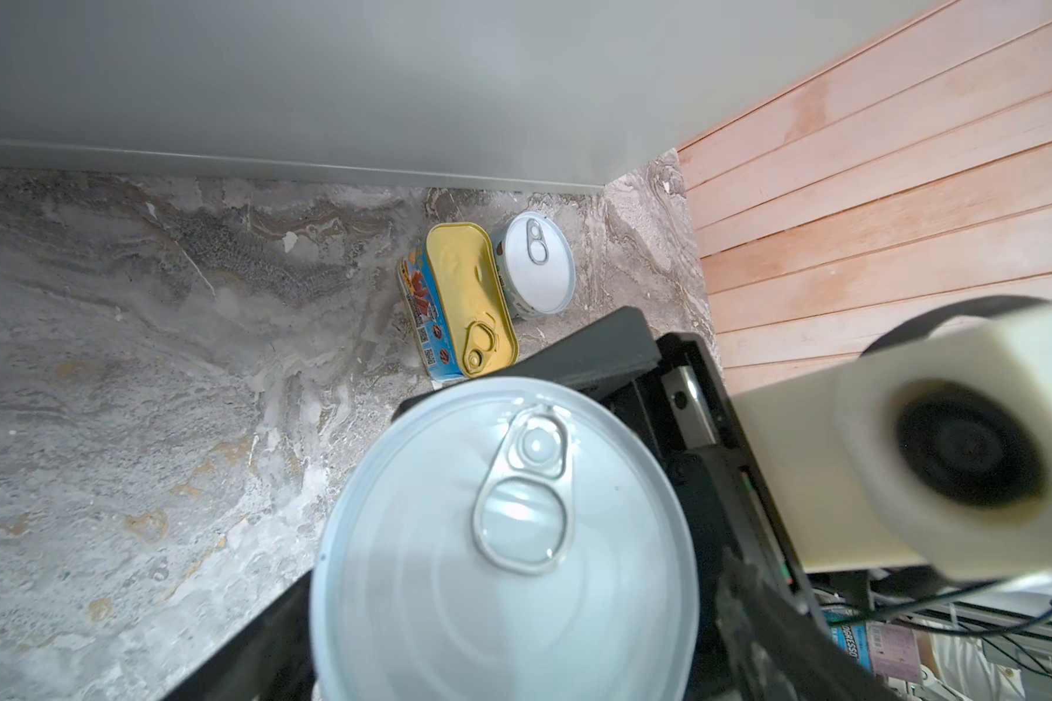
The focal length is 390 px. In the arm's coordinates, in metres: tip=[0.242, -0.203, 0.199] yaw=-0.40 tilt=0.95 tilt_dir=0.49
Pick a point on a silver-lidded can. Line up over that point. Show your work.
Silver-lidded can: at (505, 575)
Where the gripper would land: (519, 588)
Offset right in the picture ≈ -0.011 m
Offset up in the picture ≈ 0.006 m
Picture right, in the arm's axes = (cos(yaw), sin(yaw)) = (cos(-0.40), sin(-0.40)) = (0.921, -0.389)
Picture up, in the arm's axes = (-sin(yaw), cos(yaw)) = (0.389, 0.921)
Move = offset right × picture right + offset up × picture up = -0.011 × (0.921, -0.389) + 0.006 × (0.389, 0.921) = (-0.008, 0.010) m
Target = tip + move = (0.242, -0.203) + (-0.008, 0.010) = (0.234, -0.193) m
Distance to move = √((-0.008)² + 0.010²) = 0.013 m
Lined up before moving (within 0.02 m)? 0.013 < 0.02, so yes
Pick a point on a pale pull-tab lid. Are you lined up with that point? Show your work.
Pale pull-tab lid: at (524, 500)
Where the gripper would land: (519, 588)
Offset right in the picture ≈ -0.009 m
Offset up in the picture ≈ 0.020 m
Picture right, in the arm's axes = (cos(yaw), sin(yaw)) = (cos(-0.40), sin(-0.40)) = (0.921, -0.389)
Picture up, in the arm's axes = (-sin(yaw), cos(yaw)) = (0.389, 0.921)
Move = offset right × picture right + offset up × picture up = -0.009 × (0.921, -0.389) + 0.020 × (0.389, 0.921) = (-0.001, 0.022) m
Target = tip + move = (0.242, -0.203) + (-0.001, 0.022) = (0.241, -0.181) m
Distance to move = √((-0.001)² + 0.022²) = 0.022 m
Lined up (within 0.02 m)? 0.022 ≥ 0.02, so no
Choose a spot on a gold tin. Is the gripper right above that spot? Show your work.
Gold tin: at (458, 244)
Where the gripper would land: (519, 588)
Offset right in the picture ≈ 0.064 m (measured parallel to the ground, though from here the point appears left of the landing spot)
Offset up in the picture ≈ 0.159 m
Picture right, in the arm's axes = (cos(yaw), sin(yaw)) = (cos(-0.40), sin(-0.40)) = (0.921, -0.389)
Picture up, in the arm's axes = (-sin(yaw), cos(yaw)) = (0.389, 0.921)
Move = offset right × picture right + offset up × picture up = 0.064 × (0.921, -0.389) + 0.159 × (0.389, 0.921) = (0.121, 0.122) m
Target = tip + move = (0.242, -0.203) + (0.121, 0.122) = (0.363, -0.081) m
Distance to move = √(0.121² + 0.122²) = 0.172 m
Lined up (within 0.02 m)? 0.172 ≥ 0.02, so no
